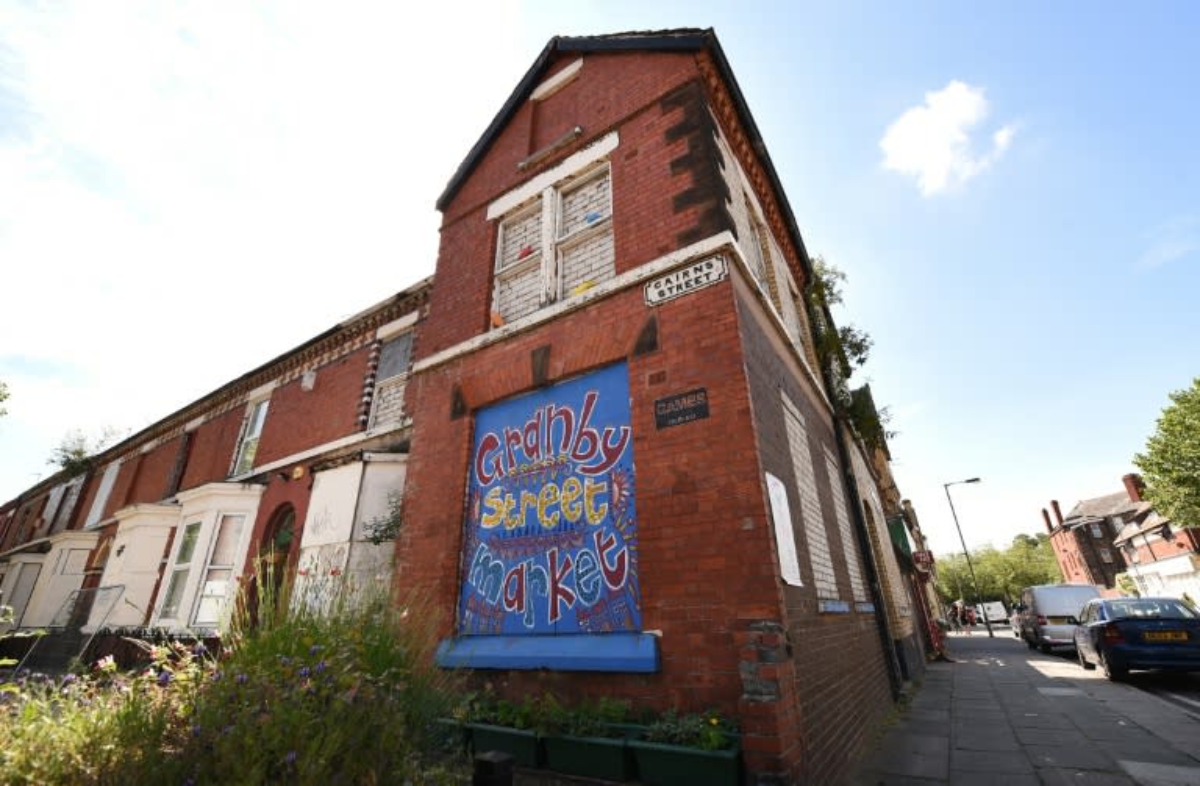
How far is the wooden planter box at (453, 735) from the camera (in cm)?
345.9
